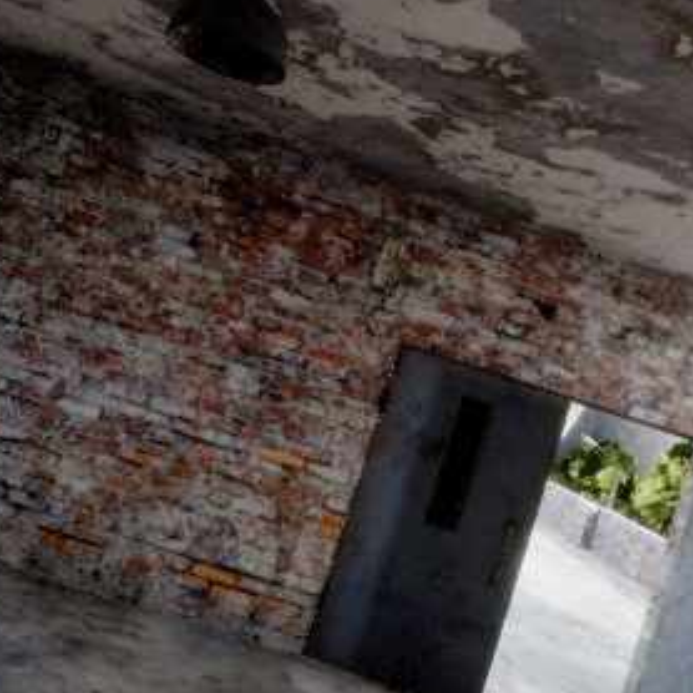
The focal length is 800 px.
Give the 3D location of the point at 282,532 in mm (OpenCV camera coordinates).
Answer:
(-439, 1234, 5385)

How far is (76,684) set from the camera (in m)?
4.03

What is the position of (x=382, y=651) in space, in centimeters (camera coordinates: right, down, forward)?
(23, 201, 539)

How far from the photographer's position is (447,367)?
543cm

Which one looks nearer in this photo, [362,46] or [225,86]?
[362,46]

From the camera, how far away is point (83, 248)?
5.18 metres

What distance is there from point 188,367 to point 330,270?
115cm

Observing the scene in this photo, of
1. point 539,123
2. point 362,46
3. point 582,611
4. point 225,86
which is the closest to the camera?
point 362,46

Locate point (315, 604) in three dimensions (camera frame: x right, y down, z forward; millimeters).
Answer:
(-223, 1720, 5419)

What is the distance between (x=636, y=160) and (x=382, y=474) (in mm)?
2719

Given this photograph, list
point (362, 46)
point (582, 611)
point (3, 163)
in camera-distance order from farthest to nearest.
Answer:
point (582, 611), point (3, 163), point (362, 46)

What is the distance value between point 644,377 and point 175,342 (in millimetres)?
3252

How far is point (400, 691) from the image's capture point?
5353 millimetres

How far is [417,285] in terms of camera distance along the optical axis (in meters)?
5.46

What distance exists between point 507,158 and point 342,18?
1.40 m

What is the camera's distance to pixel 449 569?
5384 mm

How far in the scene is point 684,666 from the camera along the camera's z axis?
5.31m

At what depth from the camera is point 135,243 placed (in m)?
5.22

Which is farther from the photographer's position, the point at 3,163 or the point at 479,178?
the point at 3,163

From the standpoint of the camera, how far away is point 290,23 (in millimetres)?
3218

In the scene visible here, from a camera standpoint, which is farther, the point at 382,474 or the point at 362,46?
the point at 382,474

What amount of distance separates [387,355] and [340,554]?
1377 millimetres

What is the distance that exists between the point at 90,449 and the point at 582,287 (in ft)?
11.5
